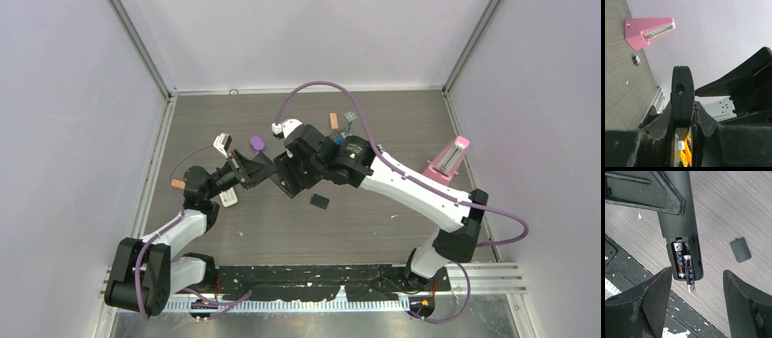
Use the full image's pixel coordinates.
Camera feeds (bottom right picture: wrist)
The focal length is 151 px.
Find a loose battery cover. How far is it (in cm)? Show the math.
Position in the image: (740, 249)
Edge pixels: (736, 238), (745, 260)
Apparent span = √((745 - 736)² + (260 - 238)²) = 24 px
Real span ≈ 6.0 cm
Distance from the camera = focal length × real span / apparent span = 151 × 6.0 / 24 = 37.8 cm
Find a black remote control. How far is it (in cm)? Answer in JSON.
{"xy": [679, 226], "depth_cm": 15.3}
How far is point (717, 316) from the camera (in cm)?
42.2
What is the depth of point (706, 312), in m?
0.42
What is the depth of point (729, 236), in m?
0.38
